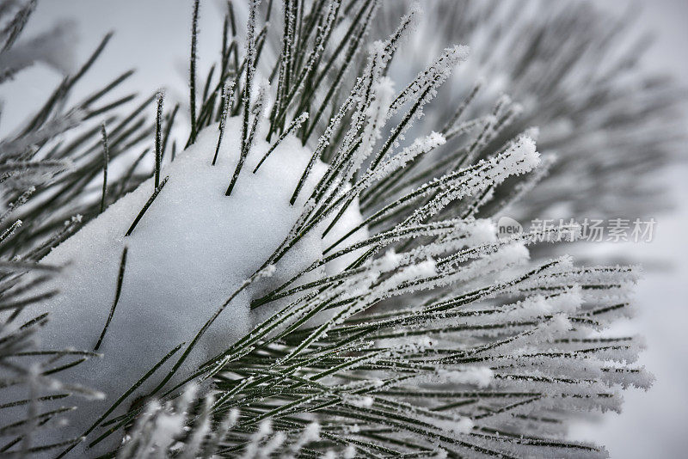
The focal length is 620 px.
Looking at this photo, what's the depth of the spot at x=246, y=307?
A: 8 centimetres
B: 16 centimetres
B: 16 centimetres
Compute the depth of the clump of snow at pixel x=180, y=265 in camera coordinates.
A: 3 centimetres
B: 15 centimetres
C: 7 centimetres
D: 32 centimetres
B: 15 centimetres
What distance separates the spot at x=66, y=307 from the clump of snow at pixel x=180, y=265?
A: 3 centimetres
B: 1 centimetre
A: 3 centimetres
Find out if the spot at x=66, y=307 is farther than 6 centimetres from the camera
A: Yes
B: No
A: Yes
